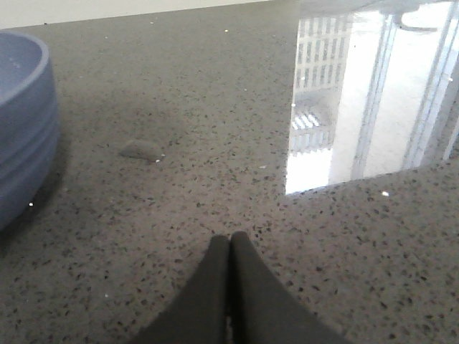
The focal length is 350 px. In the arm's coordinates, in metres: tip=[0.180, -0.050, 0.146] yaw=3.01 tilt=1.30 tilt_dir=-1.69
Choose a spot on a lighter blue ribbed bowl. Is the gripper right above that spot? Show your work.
Lighter blue ribbed bowl: pixel (21, 129)
Going straight down, the gripper lands at: (240, 316)
Gap right in the image ≈ -0.077 m
Gap up in the image ≈ 0.043 m
Image right, in the arm's axes = (cos(yaw), sin(yaw)) = (cos(3.01), sin(3.01)) = (-0.991, 0.131)
Image up, in the arm's axes = (-sin(yaw), cos(yaw)) = (-0.131, -0.991)
Move = gap right × image right + gap up × image up = -0.077 × (-0.991, 0.131) + 0.043 × (-0.131, -0.991) = (0.071, -0.053) m
Target = tip + move = (0.180, -0.050) + (0.071, -0.053) = (0.251, -0.103) m
Length of the move = √(0.071² + (-0.053)²) = 0.089 m
Lined up (within 0.02 m)? 0.089 ≥ 0.02, so no
